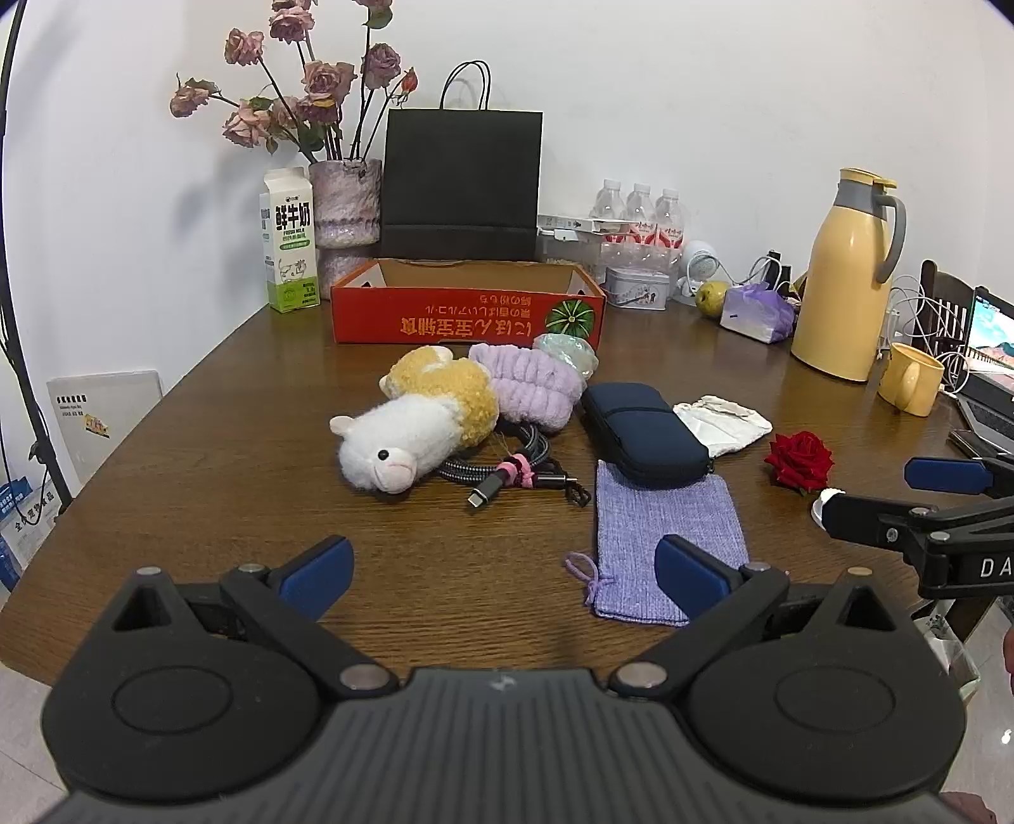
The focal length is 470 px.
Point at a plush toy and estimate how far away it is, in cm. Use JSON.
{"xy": [442, 407], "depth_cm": 30.1}
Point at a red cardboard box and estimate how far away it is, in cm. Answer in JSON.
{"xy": [392, 302], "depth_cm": 52.8}
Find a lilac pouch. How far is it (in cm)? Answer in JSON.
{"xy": [635, 516], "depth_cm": 28.9}
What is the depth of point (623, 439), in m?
0.327
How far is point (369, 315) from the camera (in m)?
0.536
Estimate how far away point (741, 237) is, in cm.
88.0
